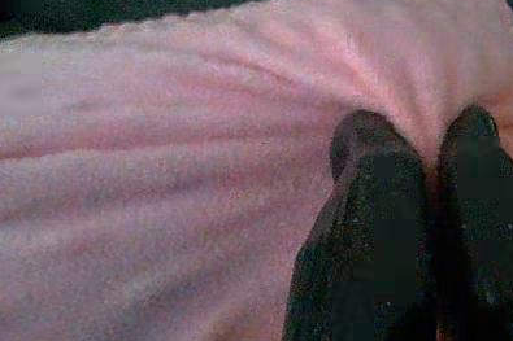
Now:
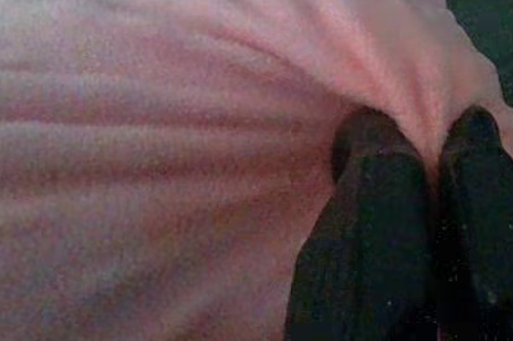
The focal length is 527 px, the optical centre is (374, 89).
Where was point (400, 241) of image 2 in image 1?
on the gripper
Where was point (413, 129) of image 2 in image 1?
moved
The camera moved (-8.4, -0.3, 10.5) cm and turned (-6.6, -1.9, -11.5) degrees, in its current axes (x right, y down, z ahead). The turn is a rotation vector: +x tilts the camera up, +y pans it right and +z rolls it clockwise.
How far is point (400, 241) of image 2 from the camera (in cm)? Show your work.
Match in image 1: it moves with the camera, so can't triangulate
Depth ~ 6.3 cm
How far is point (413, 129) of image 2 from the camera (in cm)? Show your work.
Match in image 1: it moved, so can't triangulate
Depth ~ 8.8 cm
